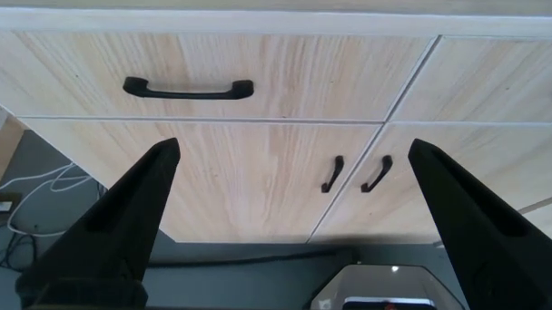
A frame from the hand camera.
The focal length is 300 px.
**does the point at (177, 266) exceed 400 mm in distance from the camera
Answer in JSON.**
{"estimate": true}

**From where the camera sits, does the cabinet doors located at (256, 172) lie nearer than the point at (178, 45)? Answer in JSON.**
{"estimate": false}

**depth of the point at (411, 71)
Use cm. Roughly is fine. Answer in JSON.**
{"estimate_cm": 29}

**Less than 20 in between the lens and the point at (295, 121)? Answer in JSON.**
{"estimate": true}

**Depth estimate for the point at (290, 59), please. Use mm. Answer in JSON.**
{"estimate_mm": 273}

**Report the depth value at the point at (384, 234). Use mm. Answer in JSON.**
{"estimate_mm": 861}

